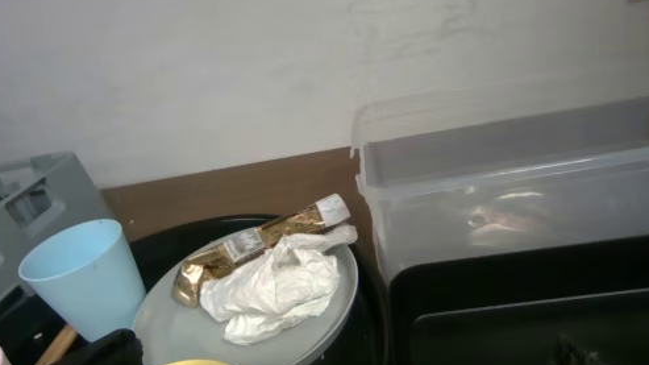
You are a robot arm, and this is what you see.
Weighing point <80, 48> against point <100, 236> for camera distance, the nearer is point <100, 236>.
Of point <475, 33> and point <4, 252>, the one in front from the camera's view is point <4, 252>.
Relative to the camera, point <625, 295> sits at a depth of 28.4 centimeters.
